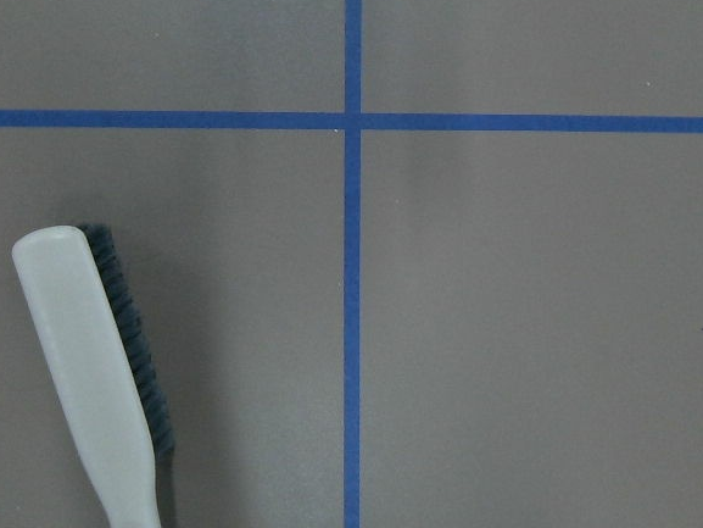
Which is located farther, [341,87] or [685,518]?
[685,518]

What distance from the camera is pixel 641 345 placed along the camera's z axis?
368 millimetres

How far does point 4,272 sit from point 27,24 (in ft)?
0.479

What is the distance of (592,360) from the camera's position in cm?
36.5

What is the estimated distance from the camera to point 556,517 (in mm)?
367

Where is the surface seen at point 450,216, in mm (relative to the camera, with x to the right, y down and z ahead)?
(61, -30, 353)

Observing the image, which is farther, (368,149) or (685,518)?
(685,518)

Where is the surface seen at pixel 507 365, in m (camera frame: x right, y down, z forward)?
(0.099, 0.064, 0.360)

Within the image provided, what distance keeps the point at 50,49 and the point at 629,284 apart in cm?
38.2

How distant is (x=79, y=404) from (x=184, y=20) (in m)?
0.226

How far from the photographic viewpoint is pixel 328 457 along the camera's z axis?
13.86 inches

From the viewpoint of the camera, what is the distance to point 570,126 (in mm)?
357

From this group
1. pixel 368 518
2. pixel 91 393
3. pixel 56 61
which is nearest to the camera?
pixel 91 393

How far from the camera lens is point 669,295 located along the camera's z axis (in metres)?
0.368

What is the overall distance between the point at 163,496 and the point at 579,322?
0.929 ft

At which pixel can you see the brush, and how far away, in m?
(91, 372), 0.288 m

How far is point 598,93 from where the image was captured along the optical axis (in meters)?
0.358

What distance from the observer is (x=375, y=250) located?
350mm
